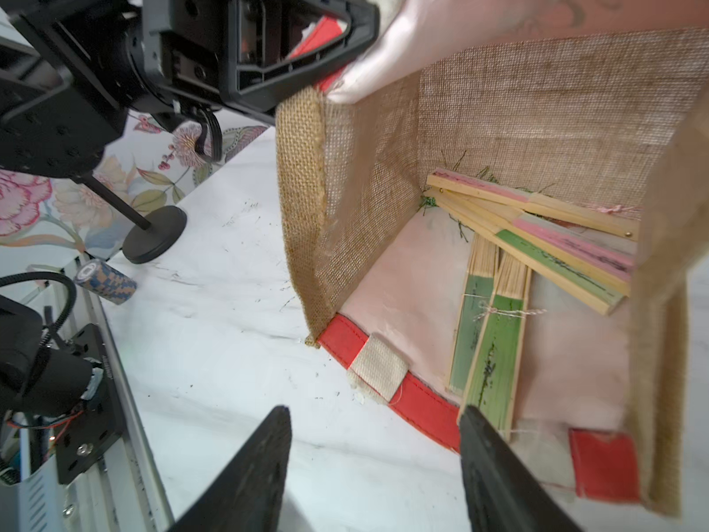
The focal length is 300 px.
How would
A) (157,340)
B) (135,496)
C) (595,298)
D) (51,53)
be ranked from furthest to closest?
(157,340) > (135,496) > (595,298) > (51,53)

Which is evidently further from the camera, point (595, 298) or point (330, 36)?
point (595, 298)

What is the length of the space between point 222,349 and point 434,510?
274 mm

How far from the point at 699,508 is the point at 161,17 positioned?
1.313ft

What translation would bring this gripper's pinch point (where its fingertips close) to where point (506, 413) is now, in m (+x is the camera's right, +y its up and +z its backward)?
(0.096, -0.045, -0.100)

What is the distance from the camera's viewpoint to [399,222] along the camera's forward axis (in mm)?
340

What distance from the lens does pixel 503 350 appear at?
0.224 m

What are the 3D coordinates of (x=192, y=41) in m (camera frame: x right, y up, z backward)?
(-0.079, 0.103, -0.147)

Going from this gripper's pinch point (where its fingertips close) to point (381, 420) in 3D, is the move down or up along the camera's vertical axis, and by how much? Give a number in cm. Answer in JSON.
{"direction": "down", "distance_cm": 8.2}

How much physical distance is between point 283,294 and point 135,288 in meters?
0.272

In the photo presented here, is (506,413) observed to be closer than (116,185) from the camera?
Yes

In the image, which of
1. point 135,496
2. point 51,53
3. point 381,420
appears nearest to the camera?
point 51,53

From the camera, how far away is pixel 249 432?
0.306 m

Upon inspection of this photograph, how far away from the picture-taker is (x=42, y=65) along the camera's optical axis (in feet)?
0.626

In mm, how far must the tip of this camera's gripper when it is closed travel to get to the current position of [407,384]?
150

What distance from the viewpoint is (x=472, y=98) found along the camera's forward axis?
0.962 ft

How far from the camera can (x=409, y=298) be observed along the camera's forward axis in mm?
286

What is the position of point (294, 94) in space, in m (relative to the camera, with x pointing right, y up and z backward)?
(-0.032, 0.087, -0.162)

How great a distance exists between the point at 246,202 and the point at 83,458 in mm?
362

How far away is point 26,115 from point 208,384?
269 mm

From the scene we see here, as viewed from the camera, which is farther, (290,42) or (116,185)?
(116,185)

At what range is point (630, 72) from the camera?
0.731 ft

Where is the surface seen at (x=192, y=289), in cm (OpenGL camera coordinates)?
(-23.3, -3.1, -44.9)

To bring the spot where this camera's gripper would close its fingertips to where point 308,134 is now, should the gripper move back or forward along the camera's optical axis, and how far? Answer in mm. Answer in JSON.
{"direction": "forward", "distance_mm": 74}

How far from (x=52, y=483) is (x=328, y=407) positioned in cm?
31.7

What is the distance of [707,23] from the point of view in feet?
0.603

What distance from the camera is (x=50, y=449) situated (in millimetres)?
374
